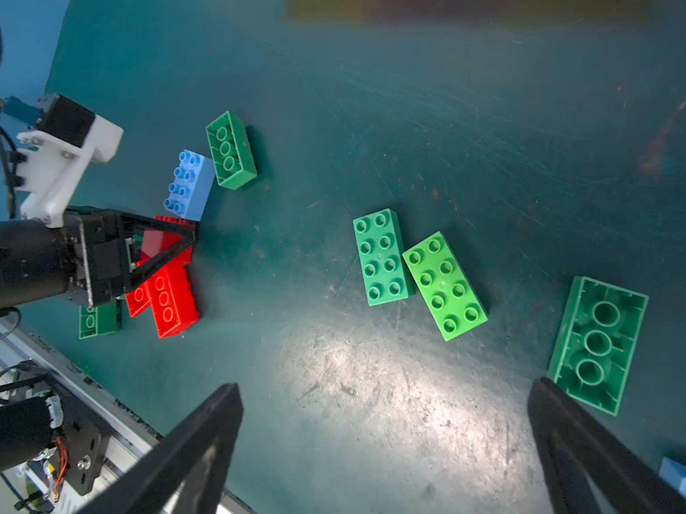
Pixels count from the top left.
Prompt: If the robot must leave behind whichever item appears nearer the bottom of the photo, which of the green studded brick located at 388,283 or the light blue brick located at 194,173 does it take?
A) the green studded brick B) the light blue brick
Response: B

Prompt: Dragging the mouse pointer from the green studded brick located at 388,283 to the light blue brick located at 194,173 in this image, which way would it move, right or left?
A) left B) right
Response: A

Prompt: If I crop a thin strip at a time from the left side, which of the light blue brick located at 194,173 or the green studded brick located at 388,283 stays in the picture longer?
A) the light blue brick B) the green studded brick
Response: B

